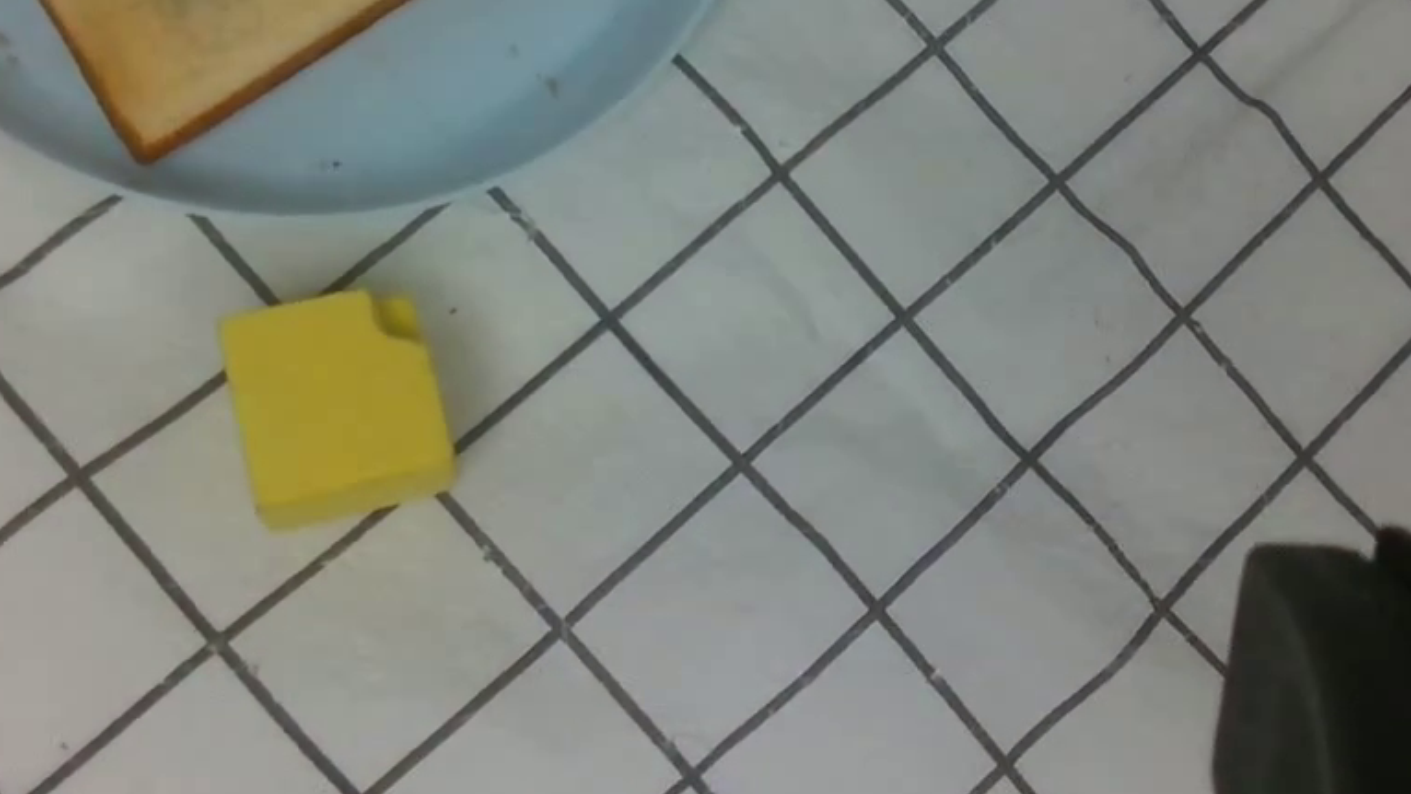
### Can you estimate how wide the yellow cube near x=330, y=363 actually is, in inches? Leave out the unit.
1.4

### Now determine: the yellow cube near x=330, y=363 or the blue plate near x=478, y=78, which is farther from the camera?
blue plate

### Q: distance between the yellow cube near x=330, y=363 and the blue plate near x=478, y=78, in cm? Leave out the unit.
7.7

